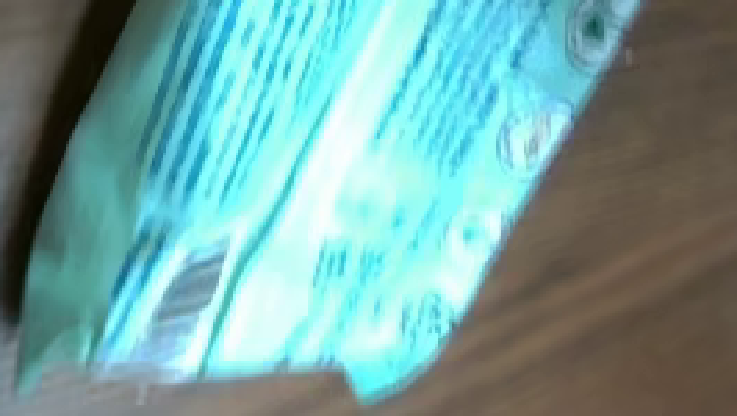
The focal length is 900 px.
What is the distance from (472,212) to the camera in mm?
143

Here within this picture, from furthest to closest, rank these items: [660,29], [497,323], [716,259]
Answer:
[716,259]
[497,323]
[660,29]

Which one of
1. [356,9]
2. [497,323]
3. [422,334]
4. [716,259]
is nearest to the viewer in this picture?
[356,9]

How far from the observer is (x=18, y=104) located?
0.118 metres

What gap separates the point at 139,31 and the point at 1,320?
53mm

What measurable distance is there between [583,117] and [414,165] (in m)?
0.061

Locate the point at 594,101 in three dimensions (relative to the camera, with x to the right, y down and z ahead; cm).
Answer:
(4.2, -2.0, 18.0)

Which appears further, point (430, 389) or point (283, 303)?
point (430, 389)

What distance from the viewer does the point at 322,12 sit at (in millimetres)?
109

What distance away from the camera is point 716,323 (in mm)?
248

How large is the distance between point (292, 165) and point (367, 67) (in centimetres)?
1.6

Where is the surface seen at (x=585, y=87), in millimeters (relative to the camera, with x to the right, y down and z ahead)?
(31, -18, 139)

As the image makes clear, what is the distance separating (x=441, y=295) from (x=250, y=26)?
6.4 centimetres

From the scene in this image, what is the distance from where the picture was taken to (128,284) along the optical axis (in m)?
0.118

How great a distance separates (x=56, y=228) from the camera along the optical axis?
0.123 m

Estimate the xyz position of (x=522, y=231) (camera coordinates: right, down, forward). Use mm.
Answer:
(30, 5, 189)

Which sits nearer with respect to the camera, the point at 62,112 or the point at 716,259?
the point at 62,112

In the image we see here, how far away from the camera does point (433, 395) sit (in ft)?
0.659

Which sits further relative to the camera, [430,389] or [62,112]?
[430,389]

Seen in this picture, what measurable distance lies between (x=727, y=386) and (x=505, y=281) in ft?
0.357

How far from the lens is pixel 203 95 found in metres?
0.109

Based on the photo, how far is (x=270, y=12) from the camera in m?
0.105
